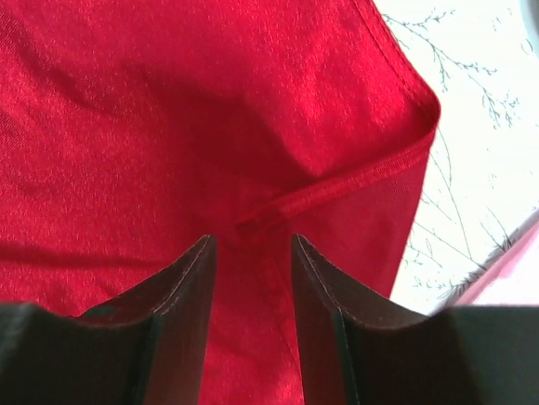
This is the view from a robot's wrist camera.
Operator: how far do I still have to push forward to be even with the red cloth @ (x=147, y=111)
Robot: 36mm
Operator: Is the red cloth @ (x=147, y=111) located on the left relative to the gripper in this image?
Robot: yes
